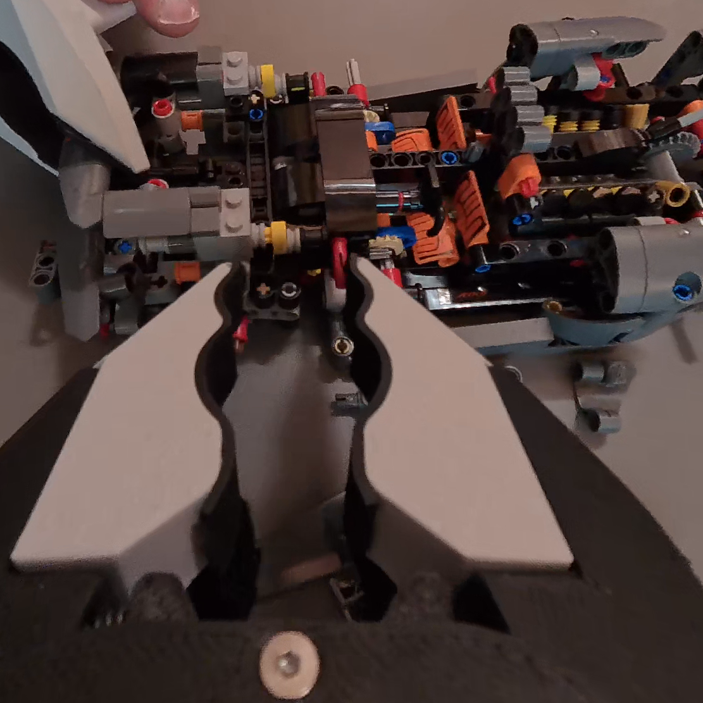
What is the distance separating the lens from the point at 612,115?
0.181 m

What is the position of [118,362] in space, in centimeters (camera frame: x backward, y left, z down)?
(-8.9, 4.3, 0.2)

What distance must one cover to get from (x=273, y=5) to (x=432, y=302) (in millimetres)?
183

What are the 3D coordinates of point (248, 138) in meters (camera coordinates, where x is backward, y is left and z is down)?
(-0.158, 0.034, -0.070)

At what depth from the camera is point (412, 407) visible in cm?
8.7

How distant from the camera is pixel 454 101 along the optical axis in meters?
0.175

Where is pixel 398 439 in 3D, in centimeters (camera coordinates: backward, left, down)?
(-8.2, -0.7, 1.3)

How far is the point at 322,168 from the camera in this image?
14.8cm

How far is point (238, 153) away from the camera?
0.162 metres

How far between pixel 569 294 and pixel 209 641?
156 mm

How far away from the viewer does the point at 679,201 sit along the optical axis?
17.0 cm

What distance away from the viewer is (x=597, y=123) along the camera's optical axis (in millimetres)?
181

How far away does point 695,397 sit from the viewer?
0.627 ft

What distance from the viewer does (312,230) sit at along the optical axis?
0.486 ft
